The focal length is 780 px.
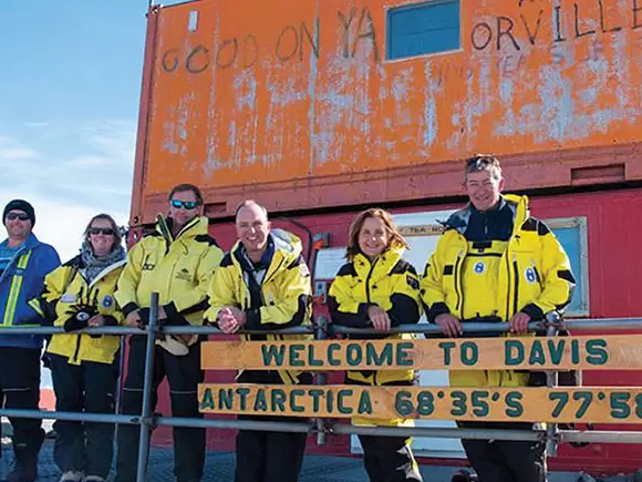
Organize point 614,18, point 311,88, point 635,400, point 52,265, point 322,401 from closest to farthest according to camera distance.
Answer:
point 635,400 → point 322,401 → point 52,265 → point 614,18 → point 311,88

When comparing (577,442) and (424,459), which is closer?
(577,442)

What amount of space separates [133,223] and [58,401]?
12.3 feet

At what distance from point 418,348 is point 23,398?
2.82 meters

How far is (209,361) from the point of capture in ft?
14.0

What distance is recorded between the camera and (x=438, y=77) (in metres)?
7.06

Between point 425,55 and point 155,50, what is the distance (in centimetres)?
317

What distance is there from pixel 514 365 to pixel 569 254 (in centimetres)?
305

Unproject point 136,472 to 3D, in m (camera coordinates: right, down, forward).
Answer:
(-1.06, 1.35, 4.63)

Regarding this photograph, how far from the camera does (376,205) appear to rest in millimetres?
7039

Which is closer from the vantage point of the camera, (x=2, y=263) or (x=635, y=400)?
(x=635, y=400)

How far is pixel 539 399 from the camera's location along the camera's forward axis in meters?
3.39

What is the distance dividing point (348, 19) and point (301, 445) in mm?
4792

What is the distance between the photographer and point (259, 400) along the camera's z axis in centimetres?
408

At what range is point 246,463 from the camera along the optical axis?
4221 mm

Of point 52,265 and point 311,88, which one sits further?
point 311,88

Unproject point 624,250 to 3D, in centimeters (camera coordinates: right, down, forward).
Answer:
(245, 8, 607)

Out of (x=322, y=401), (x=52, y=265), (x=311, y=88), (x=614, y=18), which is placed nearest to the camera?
(x=322, y=401)

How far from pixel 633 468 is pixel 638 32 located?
11.7 ft

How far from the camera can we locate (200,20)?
8.52 meters

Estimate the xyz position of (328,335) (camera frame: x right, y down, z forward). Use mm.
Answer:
(40, 487, 4030)

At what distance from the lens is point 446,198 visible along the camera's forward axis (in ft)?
22.4

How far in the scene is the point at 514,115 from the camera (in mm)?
6659
